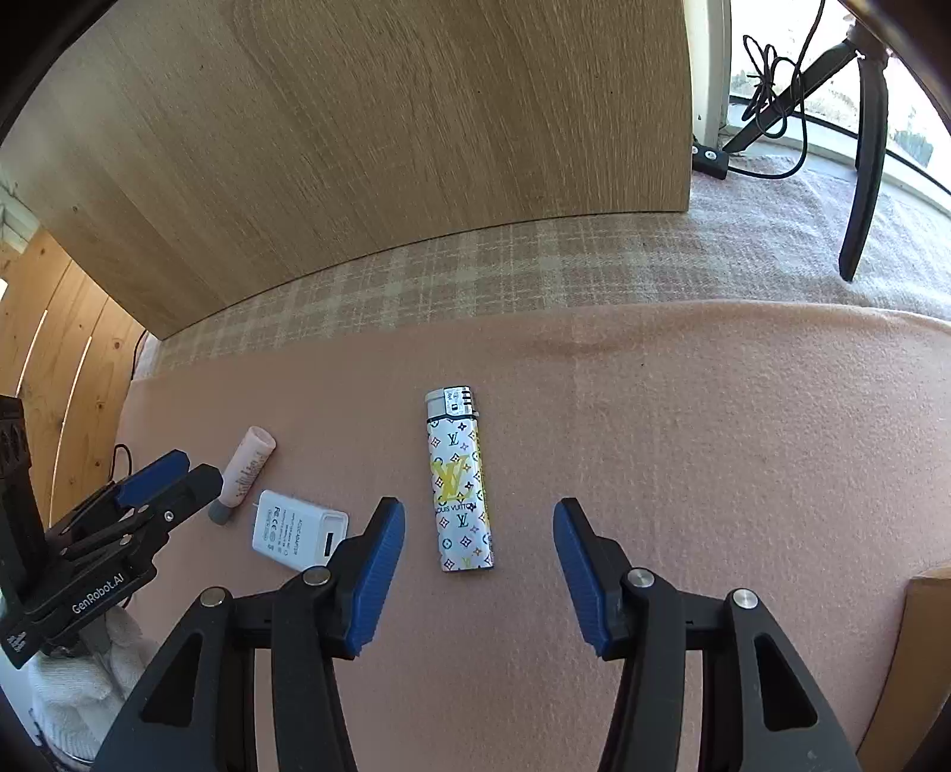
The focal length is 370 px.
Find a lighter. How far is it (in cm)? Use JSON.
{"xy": [459, 481], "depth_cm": 15.3}
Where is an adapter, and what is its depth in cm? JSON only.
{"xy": [298, 529], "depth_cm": 15.6}
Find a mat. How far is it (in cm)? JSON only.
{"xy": [684, 416], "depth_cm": 14.2}
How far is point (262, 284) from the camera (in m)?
0.259
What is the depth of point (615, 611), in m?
0.066
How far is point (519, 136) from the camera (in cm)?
15.1
